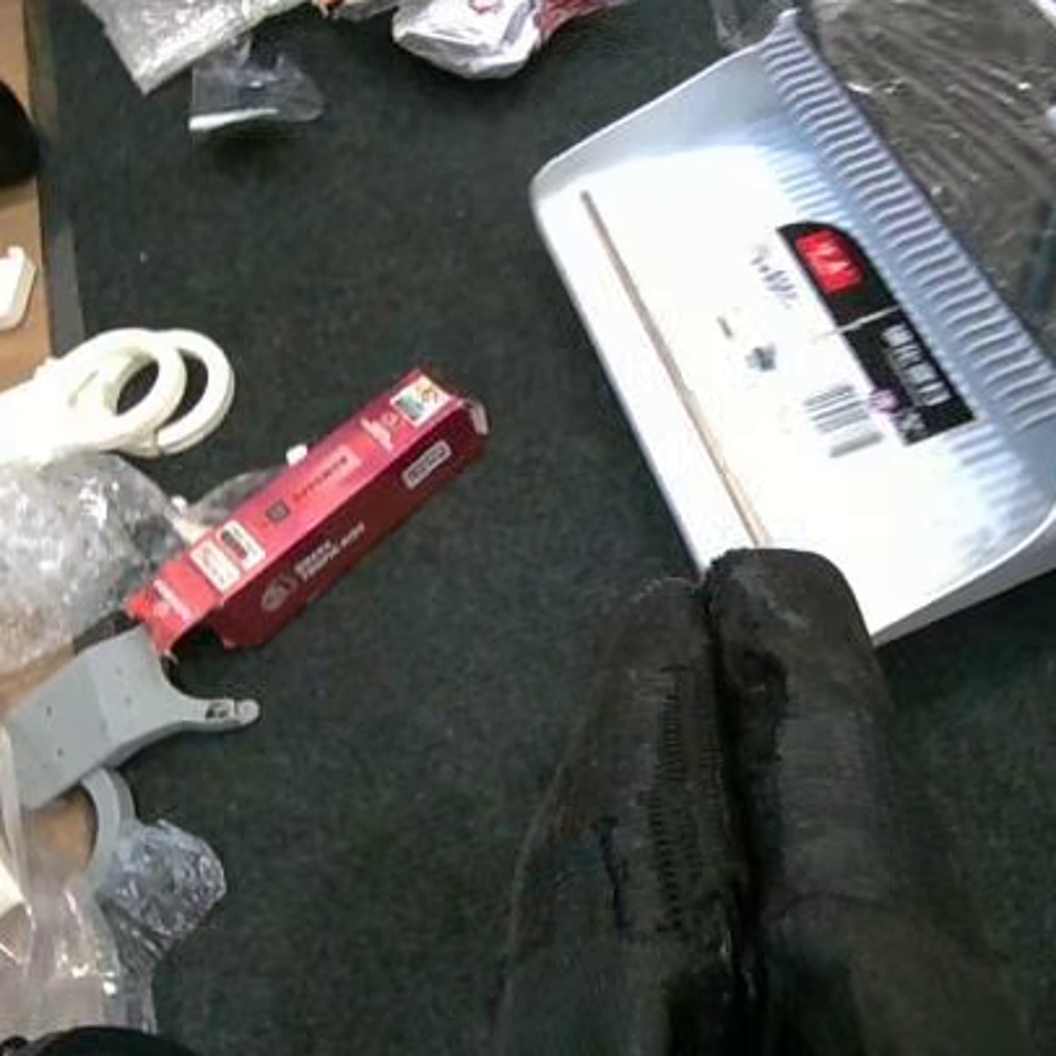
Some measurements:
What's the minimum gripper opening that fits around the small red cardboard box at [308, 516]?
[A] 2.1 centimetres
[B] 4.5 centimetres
[B] 4.5 centimetres
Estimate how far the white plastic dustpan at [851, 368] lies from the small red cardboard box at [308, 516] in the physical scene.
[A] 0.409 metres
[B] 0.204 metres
[B] 0.204 metres
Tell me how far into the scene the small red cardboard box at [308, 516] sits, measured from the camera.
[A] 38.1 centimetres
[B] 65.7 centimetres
[A] 38.1 centimetres
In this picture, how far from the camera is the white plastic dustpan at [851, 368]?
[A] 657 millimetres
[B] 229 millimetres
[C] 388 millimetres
[C] 388 millimetres
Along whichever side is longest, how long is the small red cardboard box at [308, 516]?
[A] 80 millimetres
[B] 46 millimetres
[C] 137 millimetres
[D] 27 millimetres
[C] 137 millimetres
